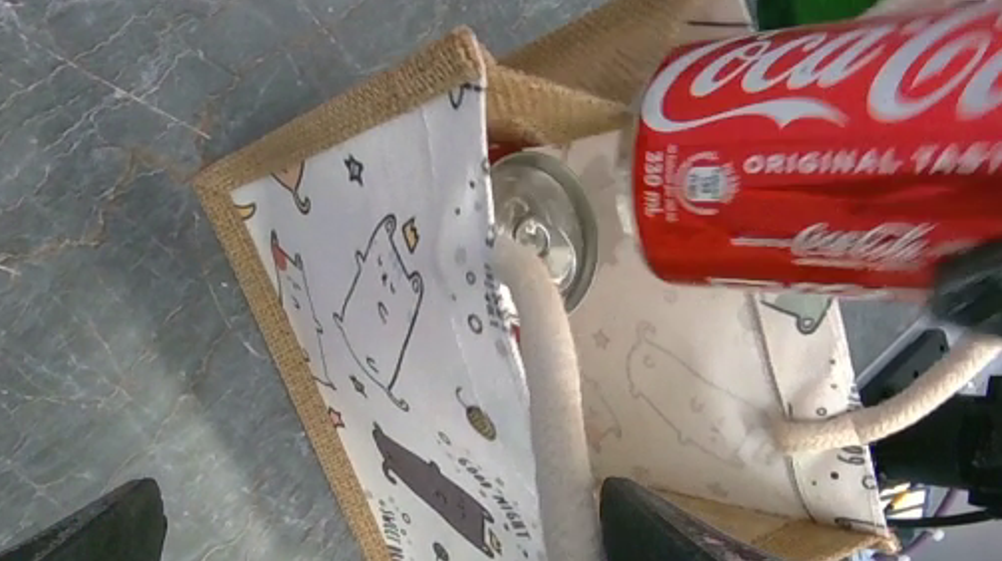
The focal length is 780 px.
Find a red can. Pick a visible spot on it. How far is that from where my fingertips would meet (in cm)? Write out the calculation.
Where the fingertips would meet: pixel (375, 489), depth ≈ 14.9 cm
Red can: pixel (835, 160), depth ≈ 16.7 cm
Forward = object depth - fingertip depth = 16.7 - 14.9 = 1.8 cm
Right of the fingertips ≈ 9.9 cm
Down from the fingertips ≈ -6.9 cm
Distance = √(forward² + right² + down²) = √(1.8² + 9.9² + (-6.9)²) = 12.2 cm
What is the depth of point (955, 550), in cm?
61.3
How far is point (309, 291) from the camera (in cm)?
27.3
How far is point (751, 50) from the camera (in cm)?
18.6
